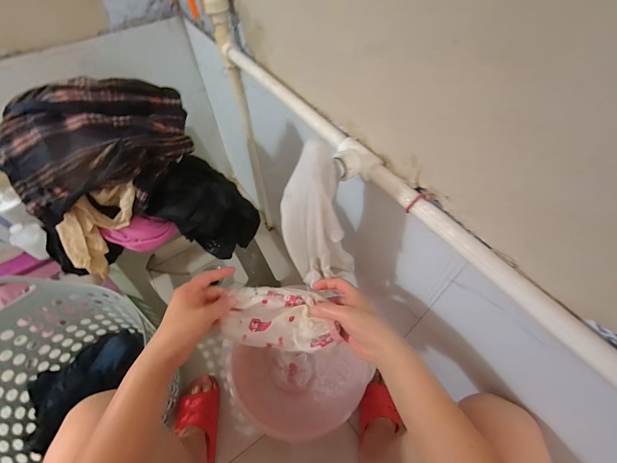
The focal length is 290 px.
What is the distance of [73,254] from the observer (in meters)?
0.460

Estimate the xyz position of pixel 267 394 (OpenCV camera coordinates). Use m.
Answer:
(-0.115, 0.452, 0.809)

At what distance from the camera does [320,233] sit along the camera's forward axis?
0.379m

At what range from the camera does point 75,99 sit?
0.376 meters

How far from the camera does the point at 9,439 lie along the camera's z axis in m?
0.641

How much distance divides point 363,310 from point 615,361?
227mm

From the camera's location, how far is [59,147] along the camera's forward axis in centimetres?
36.6

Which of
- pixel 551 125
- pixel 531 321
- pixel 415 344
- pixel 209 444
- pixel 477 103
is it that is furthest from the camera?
pixel 209 444

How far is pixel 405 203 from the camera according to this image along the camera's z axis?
14.24 inches

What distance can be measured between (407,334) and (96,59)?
1.040 metres

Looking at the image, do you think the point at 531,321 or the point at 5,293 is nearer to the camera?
the point at 531,321

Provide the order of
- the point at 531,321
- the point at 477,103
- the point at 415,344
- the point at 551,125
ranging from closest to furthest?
the point at 531,321 < the point at 551,125 < the point at 477,103 < the point at 415,344

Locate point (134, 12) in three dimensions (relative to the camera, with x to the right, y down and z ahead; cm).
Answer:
(-46.1, -57.9, 77.2)

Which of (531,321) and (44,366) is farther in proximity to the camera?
(44,366)

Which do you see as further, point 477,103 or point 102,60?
point 102,60

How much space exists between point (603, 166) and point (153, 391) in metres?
0.563

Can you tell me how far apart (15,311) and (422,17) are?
3.316ft

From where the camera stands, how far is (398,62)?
470 mm

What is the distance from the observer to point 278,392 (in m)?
0.808

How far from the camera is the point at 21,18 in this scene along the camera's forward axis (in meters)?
0.657

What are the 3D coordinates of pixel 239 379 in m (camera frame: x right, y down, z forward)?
(-0.195, 0.423, 0.832)

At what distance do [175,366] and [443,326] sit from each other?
388mm

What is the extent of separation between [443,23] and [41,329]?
106.8cm
